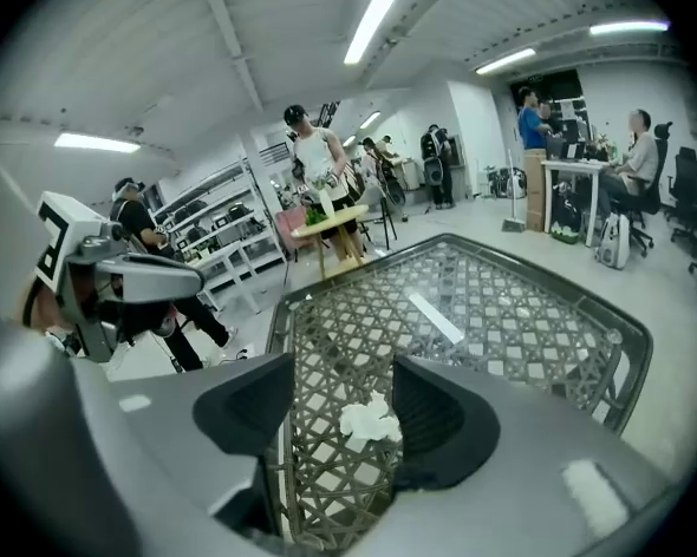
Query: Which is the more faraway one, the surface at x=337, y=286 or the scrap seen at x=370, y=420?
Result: the surface at x=337, y=286
